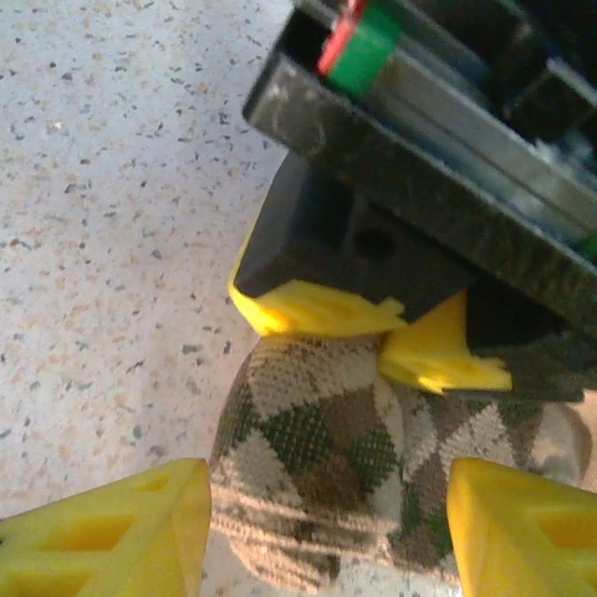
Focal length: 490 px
Input: Relative to the gripper, where exactly is the rolled brown-and-tan checked sock located at [322, 460]: left/right, above/below, ahead/behind?
Output: left by 0.1 centimetres, up by 0.0 centimetres and forward by 0.6 centimetres
